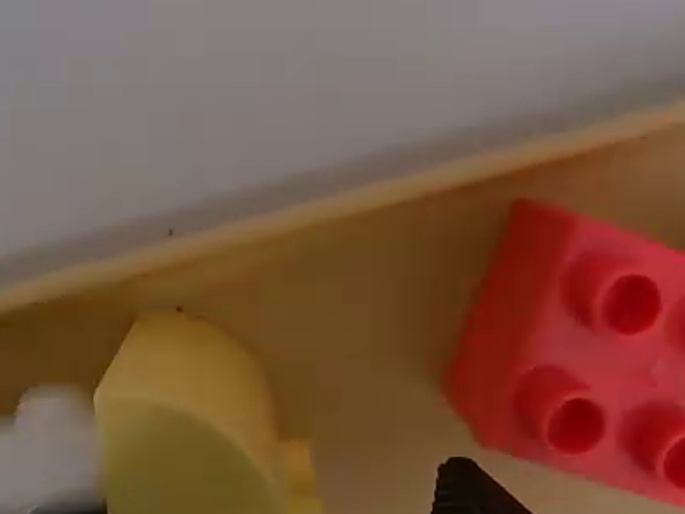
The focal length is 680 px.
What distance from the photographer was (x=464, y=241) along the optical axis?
0.106 meters

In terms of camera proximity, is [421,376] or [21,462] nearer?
[21,462]

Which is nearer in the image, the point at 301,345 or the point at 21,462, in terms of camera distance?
the point at 21,462

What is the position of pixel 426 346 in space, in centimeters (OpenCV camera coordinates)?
(1.3, 1.4, 10.8)

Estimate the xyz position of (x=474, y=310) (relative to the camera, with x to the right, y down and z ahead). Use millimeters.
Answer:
(20, 8, 107)

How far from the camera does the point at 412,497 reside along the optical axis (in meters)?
0.112

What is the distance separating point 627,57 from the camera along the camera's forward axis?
0.104 m

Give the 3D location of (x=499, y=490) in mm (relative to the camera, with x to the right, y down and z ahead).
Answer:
(18, 28, 82)

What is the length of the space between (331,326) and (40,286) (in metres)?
0.043

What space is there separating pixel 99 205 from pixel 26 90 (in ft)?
0.063

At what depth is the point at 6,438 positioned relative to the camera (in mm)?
86

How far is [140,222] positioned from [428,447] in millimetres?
58

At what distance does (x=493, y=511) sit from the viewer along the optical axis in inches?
3.03

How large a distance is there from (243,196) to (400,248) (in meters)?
0.025

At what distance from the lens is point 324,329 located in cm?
10.5

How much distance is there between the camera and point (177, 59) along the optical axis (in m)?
0.095

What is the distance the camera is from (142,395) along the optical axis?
74 mm

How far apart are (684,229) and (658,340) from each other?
1.05 inches

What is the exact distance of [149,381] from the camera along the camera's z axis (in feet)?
0.253

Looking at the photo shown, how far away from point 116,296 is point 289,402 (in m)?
0.032
